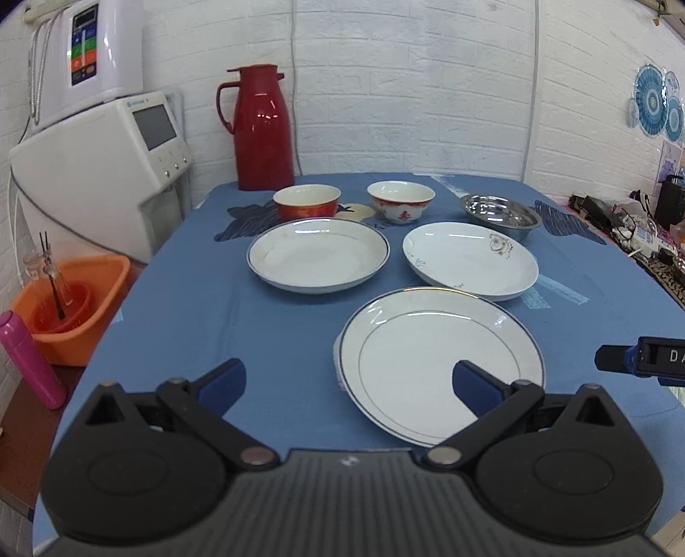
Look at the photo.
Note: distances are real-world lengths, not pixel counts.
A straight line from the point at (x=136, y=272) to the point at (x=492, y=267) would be 29 in long.
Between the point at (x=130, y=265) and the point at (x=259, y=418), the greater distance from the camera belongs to the point at (x=130, y=265).
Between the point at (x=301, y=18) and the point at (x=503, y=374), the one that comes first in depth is the point at (x=503, y=374).
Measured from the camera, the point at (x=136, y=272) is 25 in away.
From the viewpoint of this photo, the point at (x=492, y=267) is 16 in away.
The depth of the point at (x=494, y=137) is 31 in.
